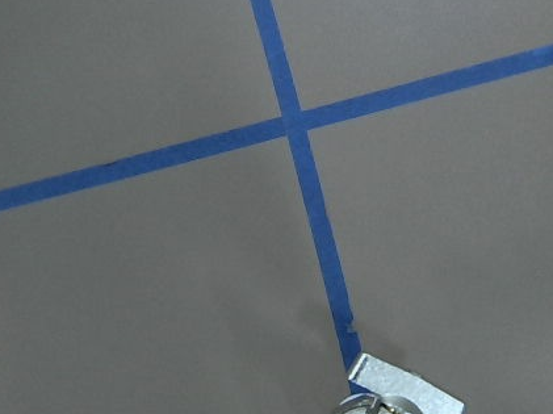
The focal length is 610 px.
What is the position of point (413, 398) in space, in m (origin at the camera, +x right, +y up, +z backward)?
(0.054, -0.075, -0.237)

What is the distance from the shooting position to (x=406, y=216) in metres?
0.291

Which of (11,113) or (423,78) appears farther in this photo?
(11,113)

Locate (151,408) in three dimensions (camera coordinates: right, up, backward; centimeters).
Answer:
(-6.0, -9.7, -30.2)

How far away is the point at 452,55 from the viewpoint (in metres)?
0.292

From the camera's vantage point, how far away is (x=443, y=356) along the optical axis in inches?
11.31

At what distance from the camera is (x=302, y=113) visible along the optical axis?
29.9 centimetres

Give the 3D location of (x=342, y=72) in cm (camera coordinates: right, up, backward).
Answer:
(3.3, 6.7, -29.8)

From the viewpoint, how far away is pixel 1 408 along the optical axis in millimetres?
311

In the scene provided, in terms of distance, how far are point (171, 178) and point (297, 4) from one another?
107 millimetres

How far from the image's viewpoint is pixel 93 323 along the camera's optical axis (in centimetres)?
30.7

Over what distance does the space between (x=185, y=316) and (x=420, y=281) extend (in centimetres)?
11.6

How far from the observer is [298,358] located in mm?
295

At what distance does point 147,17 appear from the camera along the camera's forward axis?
31.0cm

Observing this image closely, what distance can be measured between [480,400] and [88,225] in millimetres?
208

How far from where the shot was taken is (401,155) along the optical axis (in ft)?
0.961

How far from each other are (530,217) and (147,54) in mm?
206

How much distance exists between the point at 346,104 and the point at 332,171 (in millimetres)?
34

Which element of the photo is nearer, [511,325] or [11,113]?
[511,325]

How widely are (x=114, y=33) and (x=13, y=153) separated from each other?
0.079 metres
